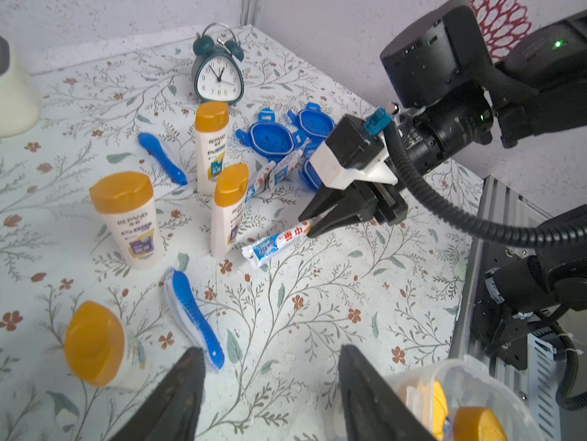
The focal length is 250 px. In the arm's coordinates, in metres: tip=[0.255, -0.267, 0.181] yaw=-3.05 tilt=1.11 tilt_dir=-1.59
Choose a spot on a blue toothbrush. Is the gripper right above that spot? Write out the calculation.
Blue toothbrush: pixel (192, 312)
Where the gripper would land: (236, 389)
Offset right in the picture ~ -0.051 m
Offset up in the picture ~ 0.058 m
Picture right, in the arm's axes = (cos(yaw), sin(yaw)) = (cos(-3.05), sin(-3.05)) = (-0.996, -0.091)
Picture up, in the arm's axes = (-sin(yaw), cos(yaw)) = (0.091, -0.996)
Move = offset right * picture right + offset up * picture up = -0.051 * (-0.996, -0.091) + 0.058 * (0.091, -0.996) = (0.056, -0.053) m
Target = tip + move = (0.255, -0.267) + (0.056, -0.053) = (0.311, -0.320) m
Distance to move = sqrt(0.056**2 + (-0.053)**2) = 0.077 m
Lined up (within 0.02 m)? 0.077 >= 0.02, so no
